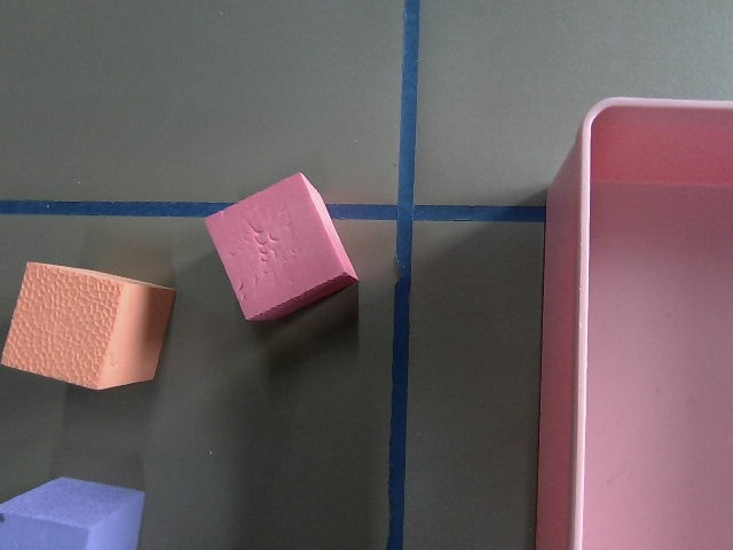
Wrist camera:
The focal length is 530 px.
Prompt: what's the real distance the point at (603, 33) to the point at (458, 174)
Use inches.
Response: It's about 5.1 inches.

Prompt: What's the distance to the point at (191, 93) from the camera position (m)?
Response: The camera is 0.361 metres from the point at (191, 93).

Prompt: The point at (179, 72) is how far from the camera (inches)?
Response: Its depth is about 14.3 inches.

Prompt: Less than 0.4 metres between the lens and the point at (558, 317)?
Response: Yes.

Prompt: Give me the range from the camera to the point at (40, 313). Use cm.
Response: Estimated at 29.4 centimetres.

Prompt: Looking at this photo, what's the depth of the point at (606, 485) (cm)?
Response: 31.0 centimetres.

